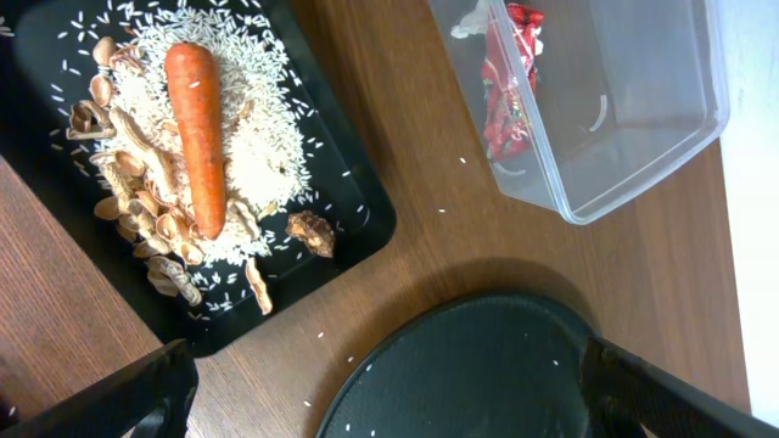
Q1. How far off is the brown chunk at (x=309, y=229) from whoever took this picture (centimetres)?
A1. Approx. 30.6 cm

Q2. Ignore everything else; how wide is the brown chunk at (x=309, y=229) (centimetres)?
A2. Approx. 2.5 cm

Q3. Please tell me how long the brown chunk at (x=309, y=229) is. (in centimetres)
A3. Approx. 4.2 cm

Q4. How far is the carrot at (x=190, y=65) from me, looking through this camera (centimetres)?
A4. Approx. 24.8 cm

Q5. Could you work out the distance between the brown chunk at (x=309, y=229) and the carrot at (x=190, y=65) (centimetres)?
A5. Approx. 13.6 cm

